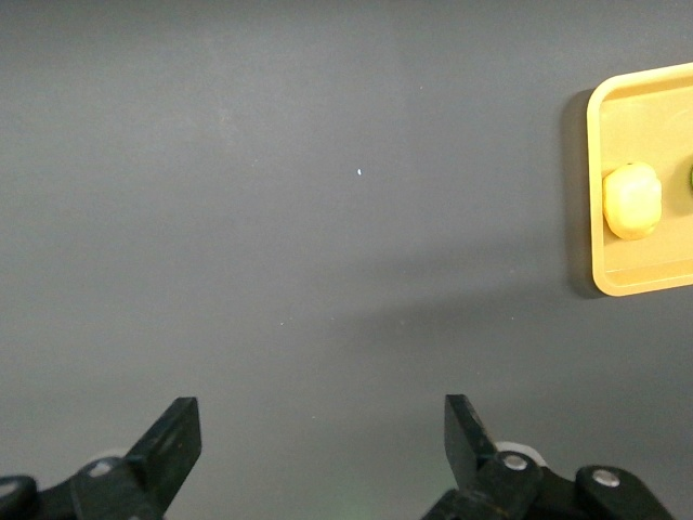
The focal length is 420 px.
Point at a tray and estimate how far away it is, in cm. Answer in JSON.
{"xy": [639, 111], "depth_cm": 50.0}
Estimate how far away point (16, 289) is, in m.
0.54
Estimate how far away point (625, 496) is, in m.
0.09
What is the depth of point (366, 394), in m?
0.58
